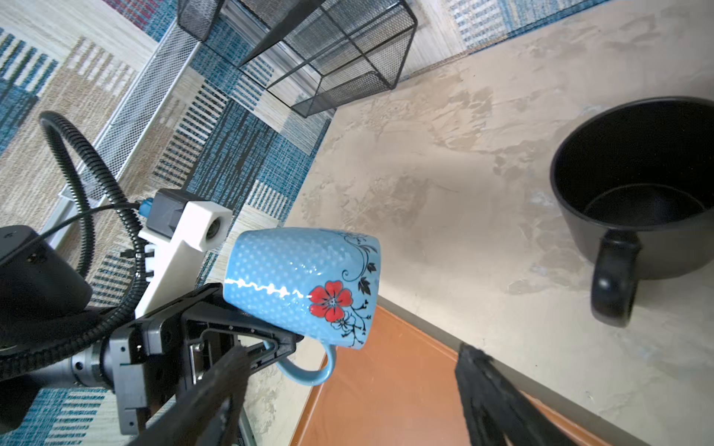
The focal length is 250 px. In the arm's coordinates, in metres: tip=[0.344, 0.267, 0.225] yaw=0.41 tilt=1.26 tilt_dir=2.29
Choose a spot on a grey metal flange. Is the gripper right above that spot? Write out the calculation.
Grey metal flange: at (83, 364)
Spot straight below the gripper: (519, 397)
Offset right in the picture ≈ -0.206 m
Offset up in the picture ≈ 0.018 m
Picture right, in the arm's axes = (cos(yaw), sin(yaw)) = (cos(0.41), sin(0.41)) = (0.917, 0.399)
Picture up, in the arm's axes = (-sin(yaw), cos(yaw)) = (-0.399, 0.917)
Move = offset right × picture right + offset up × picture up = -0.206 × (0.917, 0.399) + 0.018 × (-0.399, 0.917) = (-0.196, -0.066) m
Target = tip + move = (0.344, 0.267) + (-0.196, -0.066) = (0.148, 0.201) m
Distance to move = √((-0.196)² + (-0.066)²) = 0.207 m
Lined up (within 0.02 m)? 0.207 ≥ 0.02, so no
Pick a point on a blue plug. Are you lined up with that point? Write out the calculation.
Blue plug: at (146, 210)
Spot straight below the gripper: (519, 397)
Offset right in the picture ≈ -0.139 m
Offset up in the picture ≈ 0.105 m
Picture right, in the arm's axes = (cos(yaw), sin(yaw)) = (cos(0.41), sin(0.41)) = (0.917, 0.399)
Picture up, in the arm's axes = (-sin(yaw), cos(yaw)) = (-0.399, 0.917)
Move = offset right × picture right + offset up × picture up = -0.139 × (0.917, 0.399) + 0.105 × (-0.399, 0.917) = (-0.169, 0.041) m
Target = tip + move = (0.344, 0.267) + (-0.169, 0.041) = (0.175, 0.308) m
Distance to move = √((-0.169)² + 0.041²) = 0.174 m
Lined up (within 0.02 m)? 0.174 ≥ 0.02, so no
